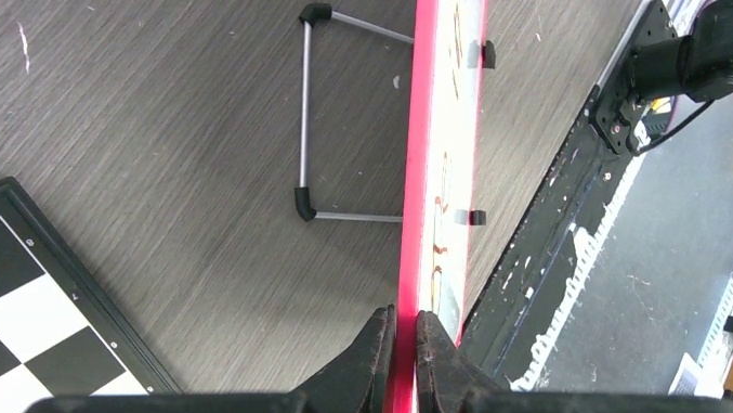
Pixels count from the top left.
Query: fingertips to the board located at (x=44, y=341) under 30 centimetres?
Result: Yes.
